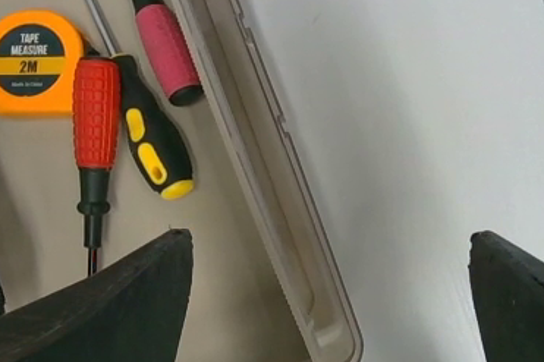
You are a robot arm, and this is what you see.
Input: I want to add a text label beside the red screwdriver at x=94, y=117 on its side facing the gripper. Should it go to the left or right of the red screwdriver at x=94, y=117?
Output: Right.
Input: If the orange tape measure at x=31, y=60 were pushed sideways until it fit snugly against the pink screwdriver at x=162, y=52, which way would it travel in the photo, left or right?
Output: Right.
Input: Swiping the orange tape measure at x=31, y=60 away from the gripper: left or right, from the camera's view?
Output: Left.
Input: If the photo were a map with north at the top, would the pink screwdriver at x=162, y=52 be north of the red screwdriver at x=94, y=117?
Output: Yes.
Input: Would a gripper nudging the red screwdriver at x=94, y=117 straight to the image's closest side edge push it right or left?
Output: Left.
